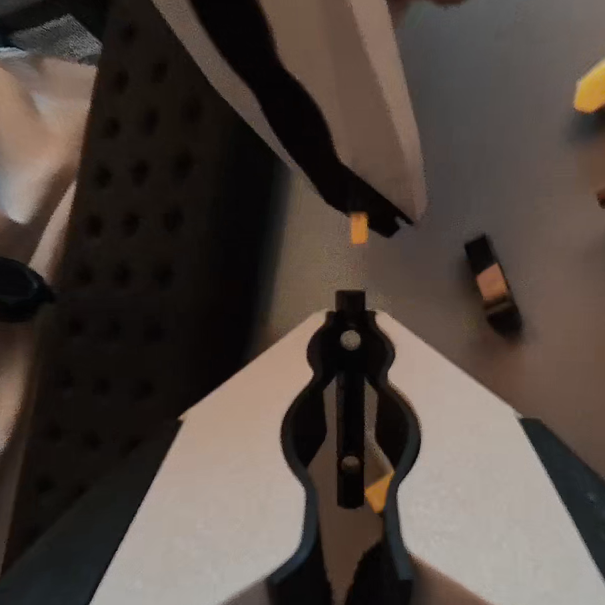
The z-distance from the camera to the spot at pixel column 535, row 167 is 0.17 m.
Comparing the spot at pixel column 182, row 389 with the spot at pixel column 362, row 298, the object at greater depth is the spot at pixel column 182, row 389.
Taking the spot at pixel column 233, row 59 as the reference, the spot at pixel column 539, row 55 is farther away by 0.03 m.
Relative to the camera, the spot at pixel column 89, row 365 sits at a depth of 0.22 m.
